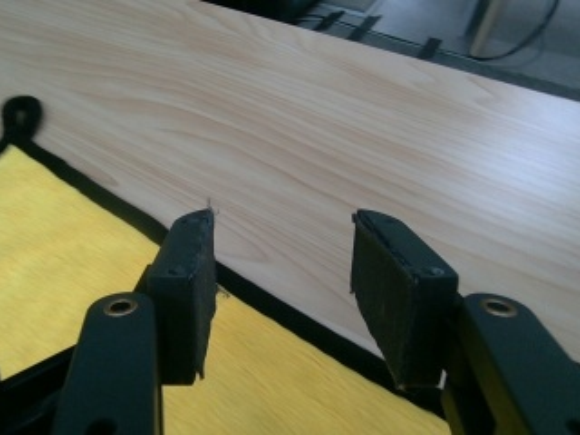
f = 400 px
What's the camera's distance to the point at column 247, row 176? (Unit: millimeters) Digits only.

217

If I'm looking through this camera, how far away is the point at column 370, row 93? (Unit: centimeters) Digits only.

25.8

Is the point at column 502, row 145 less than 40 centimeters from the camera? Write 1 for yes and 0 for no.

1

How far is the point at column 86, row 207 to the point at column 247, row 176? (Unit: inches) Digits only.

3.5

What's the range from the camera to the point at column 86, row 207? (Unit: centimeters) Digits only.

20.4

